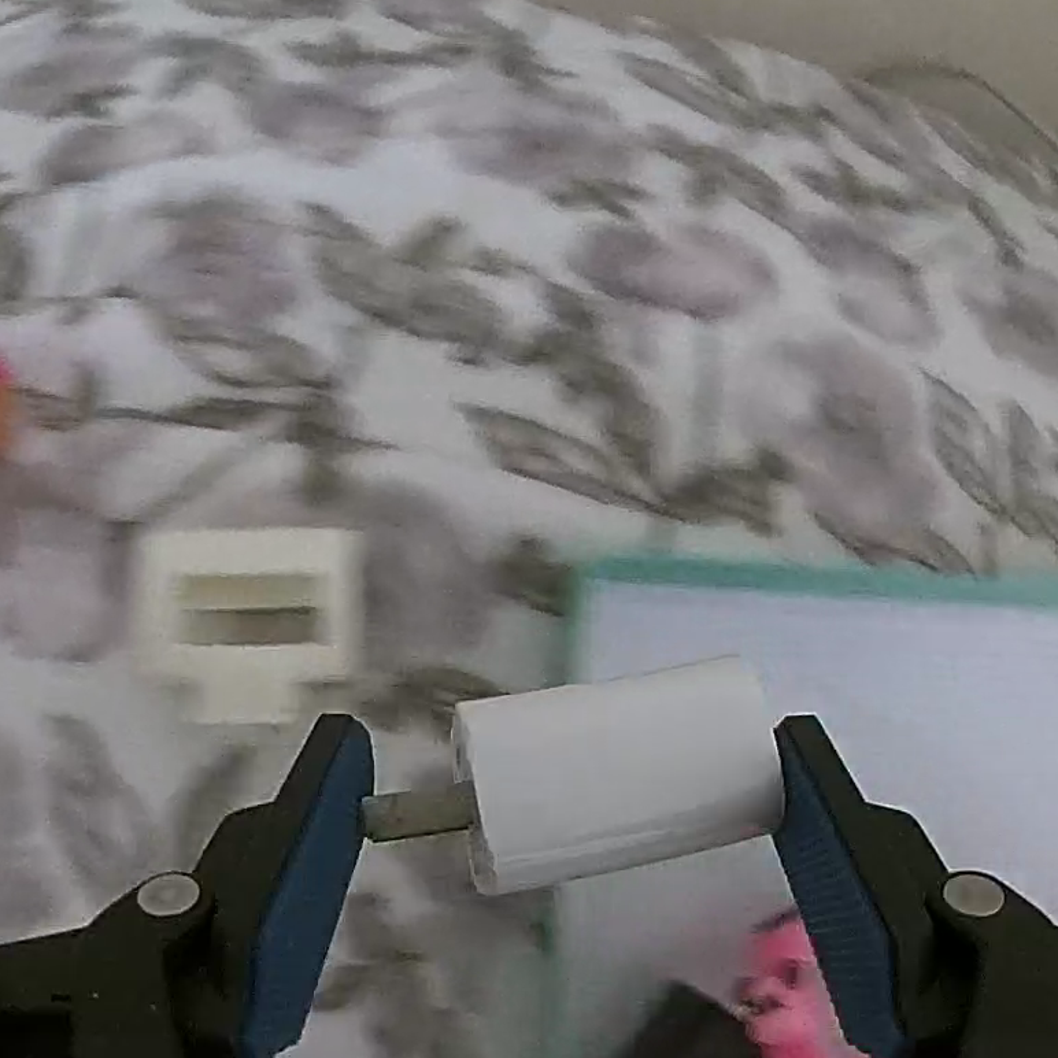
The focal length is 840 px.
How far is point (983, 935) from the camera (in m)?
0.065
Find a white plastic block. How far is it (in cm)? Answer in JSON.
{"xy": [245, 613], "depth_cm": 18.5}
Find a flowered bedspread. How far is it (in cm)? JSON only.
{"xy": [289, 263], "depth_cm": 25.1}
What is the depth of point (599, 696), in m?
0.113
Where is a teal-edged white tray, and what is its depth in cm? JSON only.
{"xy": [921, 585], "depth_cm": 21.6}
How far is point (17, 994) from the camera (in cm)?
5.9
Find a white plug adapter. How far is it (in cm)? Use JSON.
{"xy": [616, 794], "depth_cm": 10.5}
